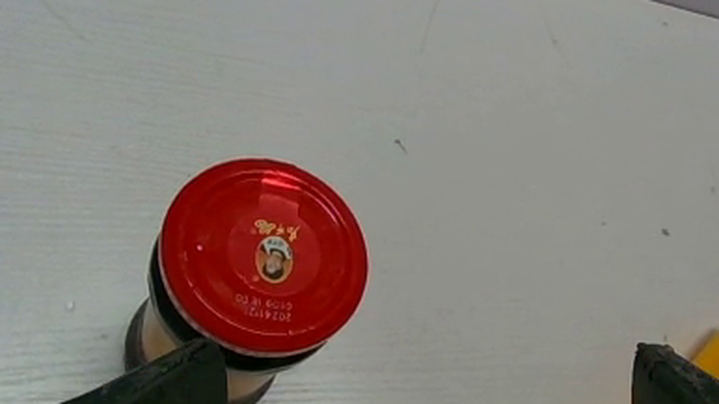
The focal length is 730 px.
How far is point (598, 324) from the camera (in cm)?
45.9
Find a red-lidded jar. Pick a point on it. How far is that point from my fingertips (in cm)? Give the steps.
Where the fingertips would meet: pixel (425, 355), depth ≈ 14.9 cm
Red-lidded jar: pixel (256, 270), depth ≈ 22.5 cm
Forward = object depth - fingertip depth = 22.5 - 14.9 = 7.6 cm
Right of the fingertips ≈ -5.5 cm
Down from the fingertips ≈ -1.7 cm
Total distance = √(forward² + right² + down²) = √(7.6² + (-5.5)² + (-1.7)²) = 9.5 cm
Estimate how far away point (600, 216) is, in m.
0.494
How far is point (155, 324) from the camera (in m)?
0.260
